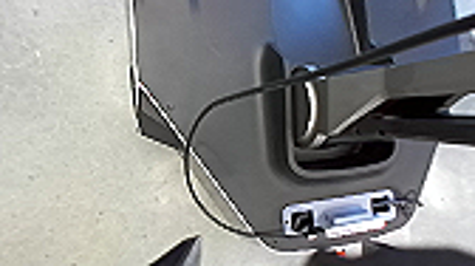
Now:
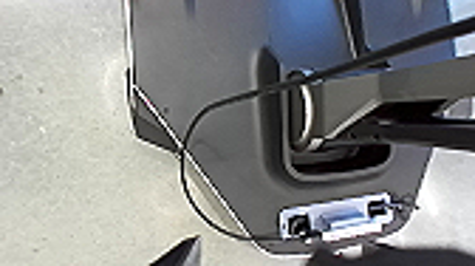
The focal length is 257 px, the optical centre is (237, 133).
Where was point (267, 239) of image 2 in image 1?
[270, 236]
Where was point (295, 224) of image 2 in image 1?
[298, 221]
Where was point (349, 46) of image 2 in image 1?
[352, 44]
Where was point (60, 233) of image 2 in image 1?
[65, 229]
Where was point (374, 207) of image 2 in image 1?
[376, 205]
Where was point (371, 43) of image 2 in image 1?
[376, 41]
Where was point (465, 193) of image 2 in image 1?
[467, 191]
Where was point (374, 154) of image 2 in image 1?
[377, 151]
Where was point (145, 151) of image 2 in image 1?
[149, 148]
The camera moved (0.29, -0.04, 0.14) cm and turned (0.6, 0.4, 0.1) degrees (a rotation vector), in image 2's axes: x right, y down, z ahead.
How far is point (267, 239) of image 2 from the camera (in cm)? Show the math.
Same point in image 1: (270, 236)
Lens distortion: small
With the camera's turn undone = (270, 236) rotated by (-0.6, -0.4, -0.1) degrees = (268, 239)
Disparity in x = 268 - 267 = 1 px, too small to triangulate
Estimated depth ≈ 41.8 cm
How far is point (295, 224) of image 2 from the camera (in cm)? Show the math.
Same point in image 1: (298, 221)
Lens distortion: small
With the camera's turn undone = (298, 221) rotated by (-0.6, -0.4, -0.1) degrees = (296, 224)
Disparity in x = 296 - 295 = 1 px, too small to triangulate
Estimated depth ≈ 43.3 cm
